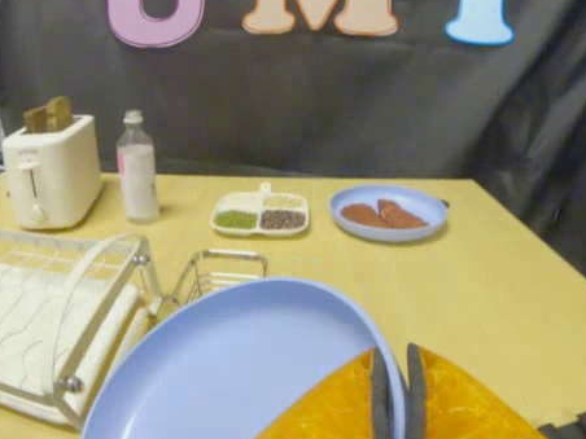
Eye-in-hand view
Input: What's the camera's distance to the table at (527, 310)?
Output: About 508 millimeters.
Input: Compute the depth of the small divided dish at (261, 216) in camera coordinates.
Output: About 743 millimeters.
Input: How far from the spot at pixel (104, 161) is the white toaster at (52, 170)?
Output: About 469 millimeters.
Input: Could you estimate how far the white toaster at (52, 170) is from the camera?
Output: About 622 millimeters.
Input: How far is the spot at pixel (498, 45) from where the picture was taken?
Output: About 866 millimeters.
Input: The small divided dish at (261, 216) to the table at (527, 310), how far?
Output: About 464 millimeters.
